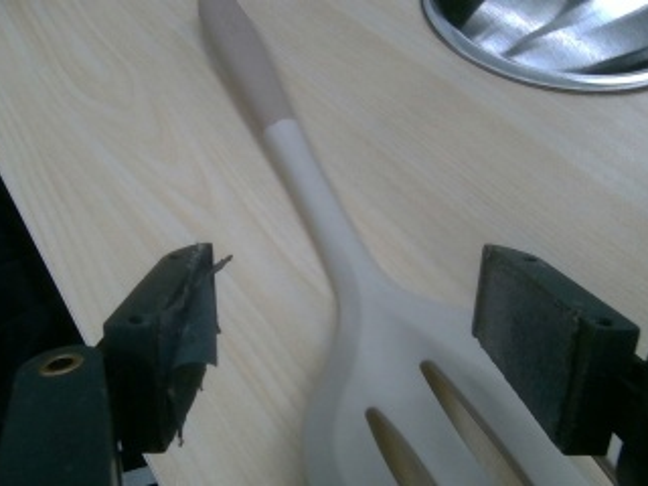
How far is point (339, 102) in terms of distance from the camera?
8.07 inches

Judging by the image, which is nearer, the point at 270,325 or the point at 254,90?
the point at 270,325

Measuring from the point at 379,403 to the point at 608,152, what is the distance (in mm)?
144

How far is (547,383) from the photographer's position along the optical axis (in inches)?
3.02

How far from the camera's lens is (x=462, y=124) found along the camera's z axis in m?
0.197

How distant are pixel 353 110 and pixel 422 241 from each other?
0.242 ft

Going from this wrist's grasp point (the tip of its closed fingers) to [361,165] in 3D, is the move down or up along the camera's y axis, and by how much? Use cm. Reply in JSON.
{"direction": "up", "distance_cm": 3.9}

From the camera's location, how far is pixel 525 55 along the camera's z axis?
0.216 metres

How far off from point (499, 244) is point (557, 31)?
0.133 metres

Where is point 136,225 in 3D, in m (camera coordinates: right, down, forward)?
(-0.074, -0.007, 0.170)

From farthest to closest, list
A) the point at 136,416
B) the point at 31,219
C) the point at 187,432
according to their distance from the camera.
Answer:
1. the point at 31,219
2. the point at 187,432
3. the point at 136,416

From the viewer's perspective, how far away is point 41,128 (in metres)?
0.198

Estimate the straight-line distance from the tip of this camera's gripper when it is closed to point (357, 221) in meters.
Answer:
0.060

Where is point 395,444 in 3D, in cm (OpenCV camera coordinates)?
(2.1, 5.9, 13.0)

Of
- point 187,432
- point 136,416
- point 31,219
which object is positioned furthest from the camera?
point 31,219

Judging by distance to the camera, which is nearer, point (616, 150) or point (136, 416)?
point (136, 416)

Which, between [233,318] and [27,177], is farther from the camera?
[27,177]

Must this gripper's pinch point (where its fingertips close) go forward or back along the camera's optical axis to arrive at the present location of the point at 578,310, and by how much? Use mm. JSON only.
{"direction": "back", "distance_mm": 42}

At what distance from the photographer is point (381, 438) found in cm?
13.1

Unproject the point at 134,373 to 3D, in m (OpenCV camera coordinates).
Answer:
(-0.029, 0.020, 0.065)

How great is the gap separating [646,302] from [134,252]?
7.19 inches

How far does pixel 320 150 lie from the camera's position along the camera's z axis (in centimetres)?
19.0

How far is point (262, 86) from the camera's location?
0.681ft

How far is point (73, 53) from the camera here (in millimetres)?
226

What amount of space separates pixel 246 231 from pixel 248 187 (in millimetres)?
22

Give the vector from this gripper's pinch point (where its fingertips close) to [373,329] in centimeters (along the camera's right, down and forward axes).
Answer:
(1.3, 2.2, 3.5)

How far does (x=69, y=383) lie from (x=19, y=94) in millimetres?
213
